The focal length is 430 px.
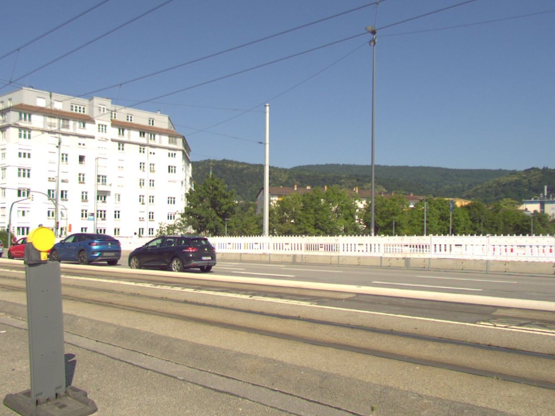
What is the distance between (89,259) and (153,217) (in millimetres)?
56766

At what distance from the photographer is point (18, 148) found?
59827mm

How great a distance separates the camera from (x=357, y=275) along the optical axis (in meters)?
16.5

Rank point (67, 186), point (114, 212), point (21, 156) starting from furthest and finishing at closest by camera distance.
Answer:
point (114, 212) → point (67, 186) → point (21, 156)

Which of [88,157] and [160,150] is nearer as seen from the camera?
[88,157]

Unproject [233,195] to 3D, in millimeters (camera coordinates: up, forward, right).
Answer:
(1737, 63215, -6548)

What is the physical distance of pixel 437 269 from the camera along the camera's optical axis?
1849 cm

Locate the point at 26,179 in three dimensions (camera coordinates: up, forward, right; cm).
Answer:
(419, 6076, -3725)

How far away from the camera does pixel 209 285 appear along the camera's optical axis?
11.0 meters

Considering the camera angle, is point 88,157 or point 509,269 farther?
point 88,157

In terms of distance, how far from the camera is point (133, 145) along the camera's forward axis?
72147mm

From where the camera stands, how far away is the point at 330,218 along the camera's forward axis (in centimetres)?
7908

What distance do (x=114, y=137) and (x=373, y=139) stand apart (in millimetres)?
56997

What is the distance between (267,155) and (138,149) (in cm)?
5134

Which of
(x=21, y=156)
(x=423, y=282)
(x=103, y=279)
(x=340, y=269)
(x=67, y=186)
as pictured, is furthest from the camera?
(x=67, y=186)

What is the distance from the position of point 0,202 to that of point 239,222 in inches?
1402

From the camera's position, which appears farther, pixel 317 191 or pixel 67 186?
pixel 317 191

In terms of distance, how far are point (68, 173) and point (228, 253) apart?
49.5 m

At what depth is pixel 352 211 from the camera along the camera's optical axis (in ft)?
258

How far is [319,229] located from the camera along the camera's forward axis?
72.5 meters

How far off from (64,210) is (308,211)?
38507 mm

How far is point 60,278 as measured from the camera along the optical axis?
1265 cm

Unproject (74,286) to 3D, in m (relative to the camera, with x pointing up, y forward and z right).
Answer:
(-1.88, 10.06, -4.96)
